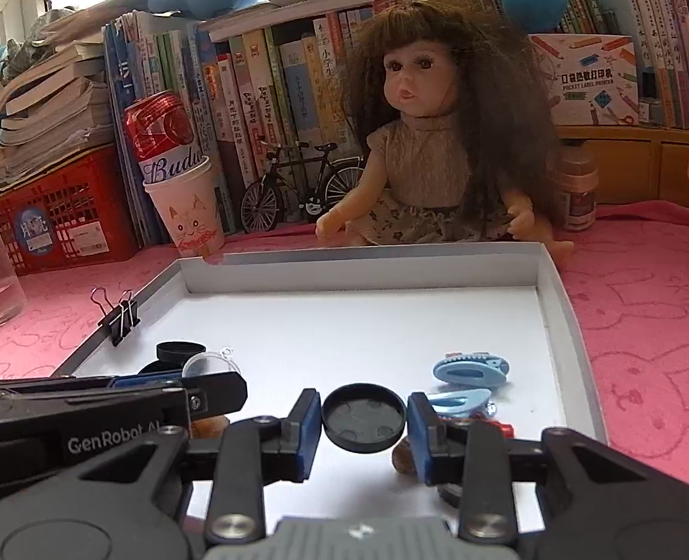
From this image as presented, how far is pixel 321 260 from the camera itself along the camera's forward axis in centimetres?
33.6

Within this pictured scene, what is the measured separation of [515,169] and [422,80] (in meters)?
0.104

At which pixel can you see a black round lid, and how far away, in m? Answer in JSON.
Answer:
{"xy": [364, 418], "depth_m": 0.144}

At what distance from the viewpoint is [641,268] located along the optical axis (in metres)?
0.298

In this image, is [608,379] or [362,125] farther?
[362,125]

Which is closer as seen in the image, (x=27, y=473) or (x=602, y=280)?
(x=27, y=473)

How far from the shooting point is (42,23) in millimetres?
498

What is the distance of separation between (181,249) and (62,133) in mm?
237

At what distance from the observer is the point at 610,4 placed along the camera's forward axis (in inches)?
13.70

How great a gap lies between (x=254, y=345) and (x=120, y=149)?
0.363 metres

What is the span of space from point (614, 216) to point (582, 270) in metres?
0.136

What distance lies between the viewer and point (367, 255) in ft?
1.066

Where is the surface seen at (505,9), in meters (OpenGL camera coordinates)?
(0.162, 0.282, -0.369)

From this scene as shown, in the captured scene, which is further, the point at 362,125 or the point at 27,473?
the point at 362,125

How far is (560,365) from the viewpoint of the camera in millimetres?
211

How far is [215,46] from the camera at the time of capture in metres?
0.442

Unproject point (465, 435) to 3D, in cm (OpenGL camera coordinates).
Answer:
(2.8, -3.5, -9.4)

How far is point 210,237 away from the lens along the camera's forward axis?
1.542ft
